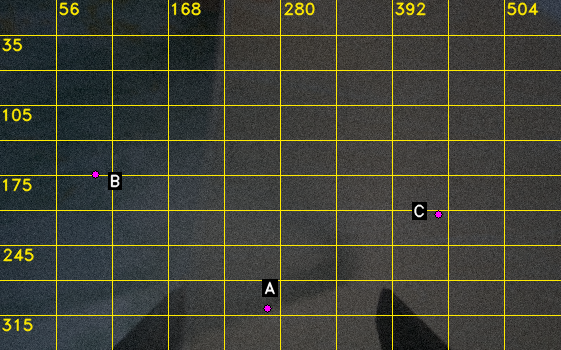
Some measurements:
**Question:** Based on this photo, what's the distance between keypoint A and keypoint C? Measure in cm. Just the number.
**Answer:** 9.5

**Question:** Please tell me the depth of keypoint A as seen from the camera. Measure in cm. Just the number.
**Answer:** 10.7

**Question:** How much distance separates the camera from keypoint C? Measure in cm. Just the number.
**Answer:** 12.2

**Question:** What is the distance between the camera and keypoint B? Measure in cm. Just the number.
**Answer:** 9.1

